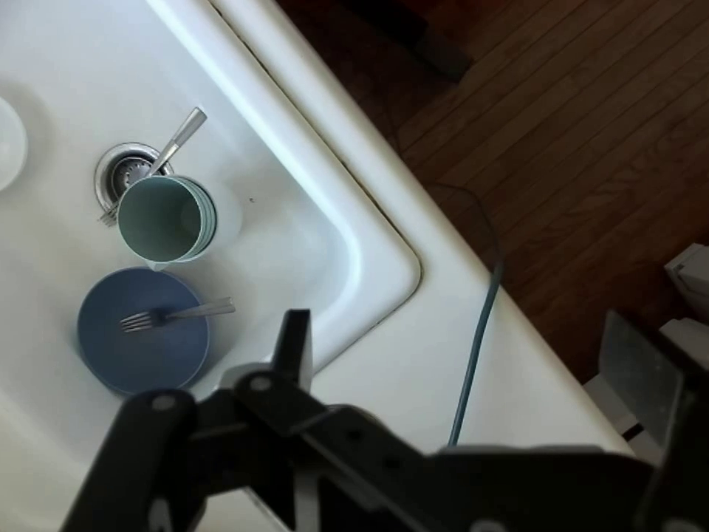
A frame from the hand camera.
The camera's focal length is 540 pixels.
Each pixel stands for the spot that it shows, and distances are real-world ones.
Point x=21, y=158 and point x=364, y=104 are 92 centimeters apart.
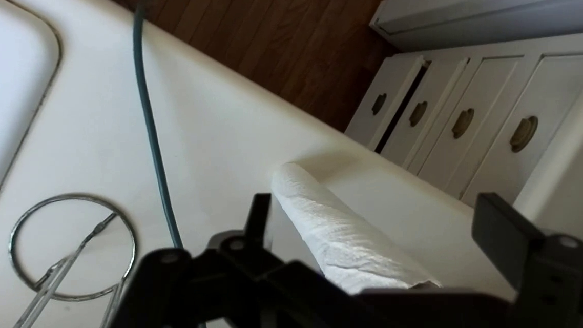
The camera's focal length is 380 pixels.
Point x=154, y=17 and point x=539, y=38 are 108 centimeters apart.
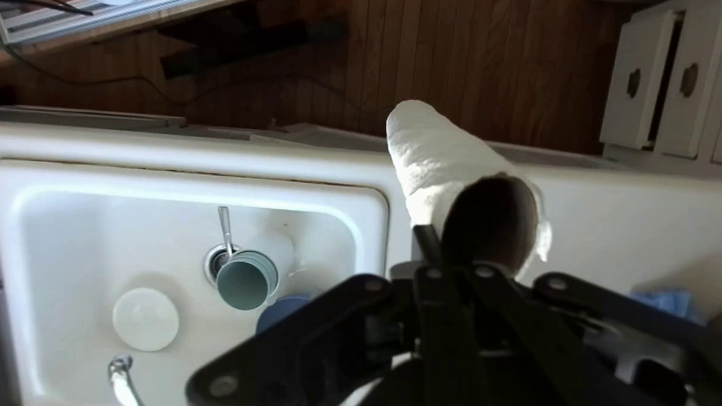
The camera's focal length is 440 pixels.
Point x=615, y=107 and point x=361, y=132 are 80 centimeters apart.
